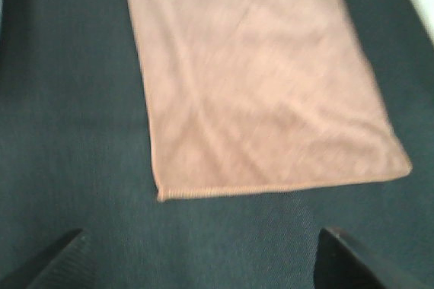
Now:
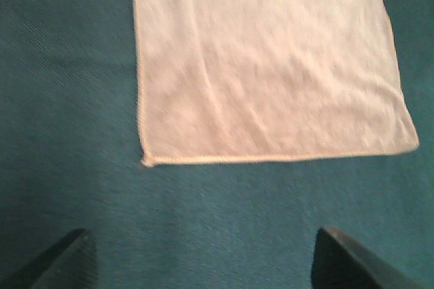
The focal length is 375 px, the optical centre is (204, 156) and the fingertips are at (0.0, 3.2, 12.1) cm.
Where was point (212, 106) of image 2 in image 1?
[213, 148]
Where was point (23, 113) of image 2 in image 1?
[58, 165]
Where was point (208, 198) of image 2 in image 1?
[217, 225]
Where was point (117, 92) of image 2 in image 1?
[133, 142]
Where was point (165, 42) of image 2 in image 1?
[170, 100]
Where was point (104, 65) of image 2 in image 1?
[122, 121]
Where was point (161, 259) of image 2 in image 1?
[178, 280]
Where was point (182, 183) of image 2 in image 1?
[192, 213]
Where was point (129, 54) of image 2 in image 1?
[141, 112]
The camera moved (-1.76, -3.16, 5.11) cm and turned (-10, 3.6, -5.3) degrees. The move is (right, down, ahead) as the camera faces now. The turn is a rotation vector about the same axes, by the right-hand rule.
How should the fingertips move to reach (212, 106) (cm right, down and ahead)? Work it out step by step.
Same point in image 1: (213, 148)
Lens distortion: small
With the camera's turn undone = (213, 148) rotated by (10, -3.6, 5.3) degrees = (193, 81)
Shift in y = 81 − 106 = -25 px
Pixels from centre = 81 − 156 = -75 px
Depth = (focal length × move down − pixels from centre × move ahead) ÷ shift = (375 × (-3.16) − (-75) × 5.11) ÷ (-25) = (-1185 − (-383.25)) ÷ (-25) = -801.75 ÷ (-25) = 32.1 cm
Right of the camera = (x − centre x) × depth ÷ focal length = (212 − 204) × 32.1 ÷ 375 = 0.7 cm
Down from the camera = (y − centre y) × depth ÷ focal length = (106 − 156) × 32.1 ÷ 375 = -4.3 cm
From the fingertips = (right, down, depth) − fingertips = (0.7, -4.3, 32.1) − (0.0, 3.2, 12.1) = (0.7, -7.5, 20.0) cm
Is that point where the fingertips would close? no
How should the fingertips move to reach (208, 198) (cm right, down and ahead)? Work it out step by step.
Same point in image 1: (217, 225)
Lens distortion: small
With the camera's turn undone = (217, 225) rotated by (10, -3.6, 5.3) degrees = (190, 159)
Shift in y = 159 − 198 = -39 px
Pixels from centre = 159 − 156 = 3 px
Depth = (focal length × move down − pixels from centre × move ahead) ÷ shift = (375 × (-3.16) − 3 × 5.11) ÷ (-39) = (-1185 − 15.33) ÷ (-39) = -1200.33 ÷ (-39) = 30.8 cm
Right of the camera = (x − centre x) × depth ÷ focal length = (208 − 204) × 30.8 ÷ 375 = 0.3 cm
Down from the camera = (y − centre y) × depth ÷ focal length = (198 − 156) × 30.8 ÷ 375 = 3.4 cm
From the fingertips = (right, down, depth) − fingertips = (0.3, 3.4, 30.8) − (0.0, 3.2, 12.1) = (0.3, 0.2, 18.7) cm
Is that point where the fingertips would close? no
